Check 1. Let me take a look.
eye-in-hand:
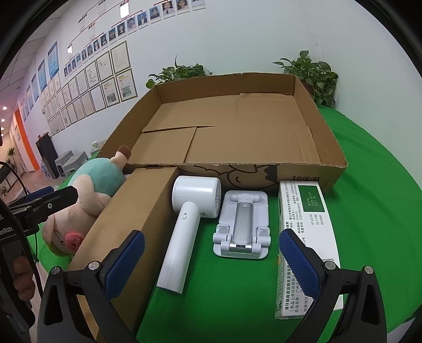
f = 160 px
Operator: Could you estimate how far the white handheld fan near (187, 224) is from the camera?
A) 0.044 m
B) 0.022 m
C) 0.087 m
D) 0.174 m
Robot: D)
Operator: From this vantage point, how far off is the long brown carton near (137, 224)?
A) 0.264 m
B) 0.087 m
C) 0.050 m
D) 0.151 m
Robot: D)
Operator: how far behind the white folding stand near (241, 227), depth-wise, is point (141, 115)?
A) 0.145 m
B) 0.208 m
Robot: B)
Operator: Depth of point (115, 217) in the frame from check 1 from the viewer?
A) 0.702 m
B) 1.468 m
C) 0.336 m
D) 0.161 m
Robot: D)
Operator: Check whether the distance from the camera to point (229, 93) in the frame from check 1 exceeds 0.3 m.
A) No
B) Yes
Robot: B)
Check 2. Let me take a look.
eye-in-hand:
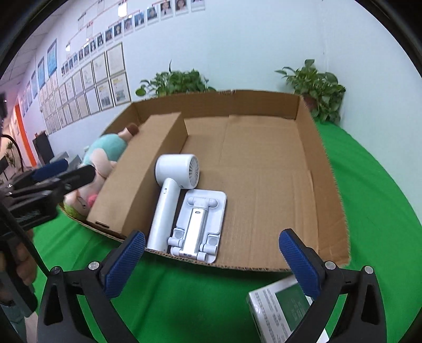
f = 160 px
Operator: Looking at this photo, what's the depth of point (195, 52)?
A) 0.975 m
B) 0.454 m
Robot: A)
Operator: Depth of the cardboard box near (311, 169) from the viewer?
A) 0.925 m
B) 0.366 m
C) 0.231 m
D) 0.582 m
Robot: C)
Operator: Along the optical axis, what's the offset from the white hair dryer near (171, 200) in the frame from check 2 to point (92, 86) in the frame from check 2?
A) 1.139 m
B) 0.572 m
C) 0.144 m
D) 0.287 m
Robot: A)
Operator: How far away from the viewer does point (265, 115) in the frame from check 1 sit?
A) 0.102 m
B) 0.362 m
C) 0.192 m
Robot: B)
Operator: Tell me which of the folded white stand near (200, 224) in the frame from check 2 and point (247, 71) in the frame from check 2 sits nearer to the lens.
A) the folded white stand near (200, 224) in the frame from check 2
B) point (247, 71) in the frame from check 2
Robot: A)
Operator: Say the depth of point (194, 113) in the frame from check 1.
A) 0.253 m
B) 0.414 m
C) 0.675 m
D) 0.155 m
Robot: B)
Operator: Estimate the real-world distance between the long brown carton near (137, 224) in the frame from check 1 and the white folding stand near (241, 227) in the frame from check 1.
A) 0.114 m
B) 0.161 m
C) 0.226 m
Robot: A)
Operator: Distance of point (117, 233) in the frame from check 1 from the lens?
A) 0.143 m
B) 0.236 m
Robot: A)
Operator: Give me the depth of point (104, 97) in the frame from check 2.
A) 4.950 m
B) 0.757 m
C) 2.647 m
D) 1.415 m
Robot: D)
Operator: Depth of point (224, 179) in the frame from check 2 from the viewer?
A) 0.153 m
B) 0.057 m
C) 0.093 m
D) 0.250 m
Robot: D)
